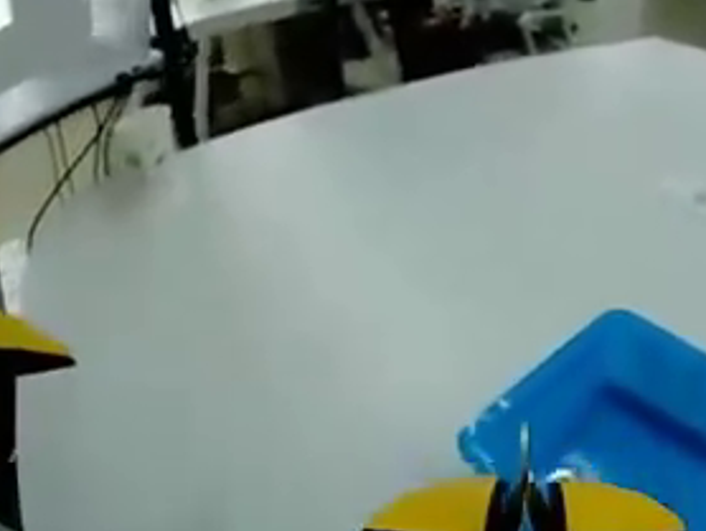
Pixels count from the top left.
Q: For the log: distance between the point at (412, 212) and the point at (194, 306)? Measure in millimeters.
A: About 203 mm
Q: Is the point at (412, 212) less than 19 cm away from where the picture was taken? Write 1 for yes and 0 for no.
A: 0
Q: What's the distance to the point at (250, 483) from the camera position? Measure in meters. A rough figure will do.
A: About 0.27 m
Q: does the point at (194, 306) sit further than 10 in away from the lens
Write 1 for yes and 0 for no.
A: 1
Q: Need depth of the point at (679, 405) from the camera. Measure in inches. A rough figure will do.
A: About 9 in
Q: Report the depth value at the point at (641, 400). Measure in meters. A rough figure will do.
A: About 0.26 m
